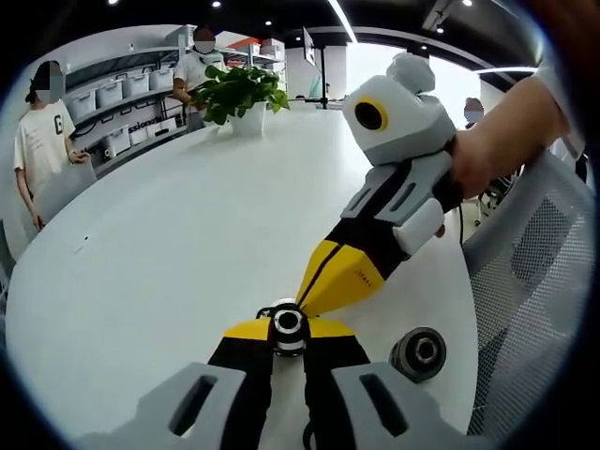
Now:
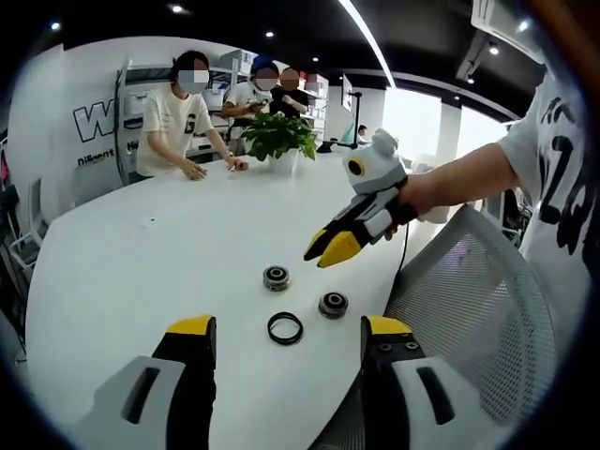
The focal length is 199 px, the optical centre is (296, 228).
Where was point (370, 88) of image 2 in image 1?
[330, 46]
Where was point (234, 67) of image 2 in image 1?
[181, 43]
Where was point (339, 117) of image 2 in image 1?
[302, 75]
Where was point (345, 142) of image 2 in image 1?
[313, 98]
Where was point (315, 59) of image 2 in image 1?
[268, 23]
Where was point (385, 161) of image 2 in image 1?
moved
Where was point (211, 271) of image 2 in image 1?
[158, 327]
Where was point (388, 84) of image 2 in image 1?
[349, 40]
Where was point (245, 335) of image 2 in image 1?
out of view
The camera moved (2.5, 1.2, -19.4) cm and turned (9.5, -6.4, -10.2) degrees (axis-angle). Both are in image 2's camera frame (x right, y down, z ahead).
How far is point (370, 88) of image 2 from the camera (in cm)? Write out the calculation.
Match in image 1: (330, 46)
Lens distortion: too large to triangulate
Depth ≈ 411.1 cm
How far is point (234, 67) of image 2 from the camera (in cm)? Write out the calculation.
Match in image 1: (181, 43)
Lens distortion: too large to triangulate
Depth ≈ 186.5 cm
